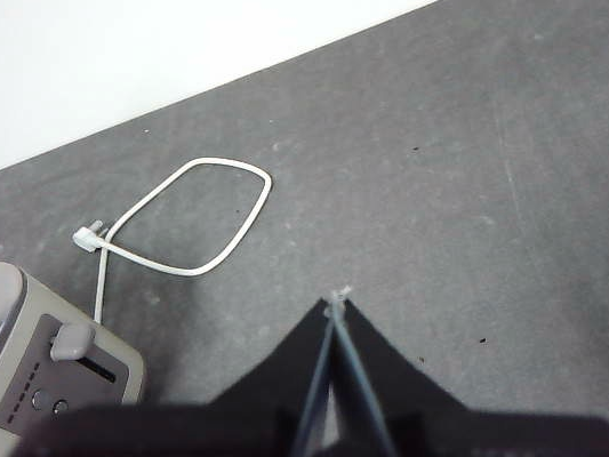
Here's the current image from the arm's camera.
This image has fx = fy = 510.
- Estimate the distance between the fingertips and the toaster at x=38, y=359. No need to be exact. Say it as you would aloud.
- Thirty-three centimetres.
